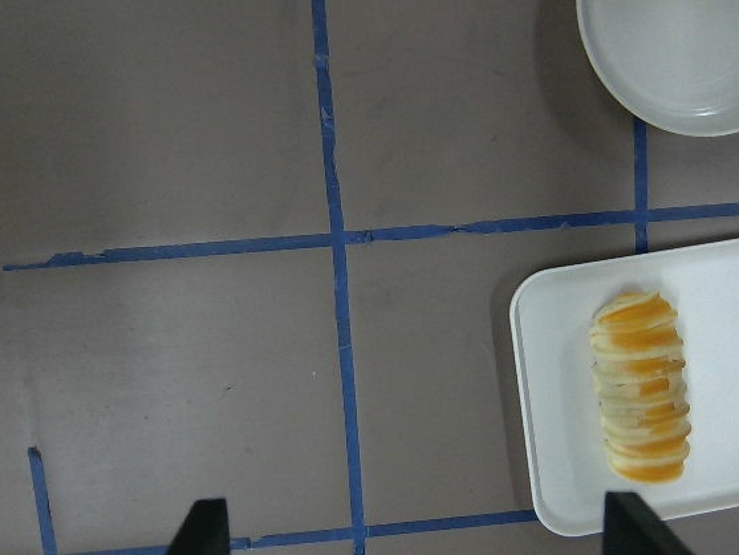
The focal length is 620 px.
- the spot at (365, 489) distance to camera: 49 cm
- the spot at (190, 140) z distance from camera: 45 cm
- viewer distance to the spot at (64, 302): 46 cm
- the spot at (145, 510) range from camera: 48 cm
